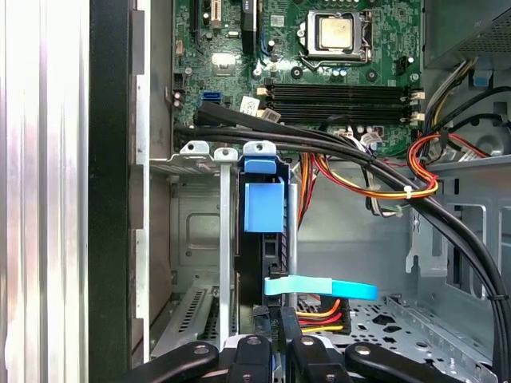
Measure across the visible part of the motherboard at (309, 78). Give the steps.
Real size ≈ 24.3 cm
Opposite edges: (173, 78), (420, 78)
Size in the image = 420 − 173 = 247 px
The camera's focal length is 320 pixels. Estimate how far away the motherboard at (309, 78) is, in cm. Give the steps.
Depth = focal length × real size / size in the image = 320 × 24.3 / 247 = 31.5 cm
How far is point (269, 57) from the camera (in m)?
0.306
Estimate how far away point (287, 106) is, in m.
0.302
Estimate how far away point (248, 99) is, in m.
0.238
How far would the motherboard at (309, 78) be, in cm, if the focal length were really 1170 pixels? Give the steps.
Depth = focal length × real size / size in the image = 1170 × 24.3 / 247 = 115.1 cm
